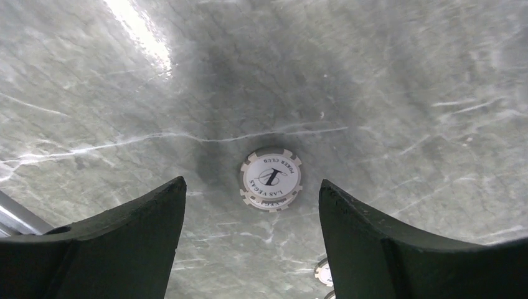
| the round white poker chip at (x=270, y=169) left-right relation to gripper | Right. |
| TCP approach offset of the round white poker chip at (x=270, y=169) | 0.5 inches. |
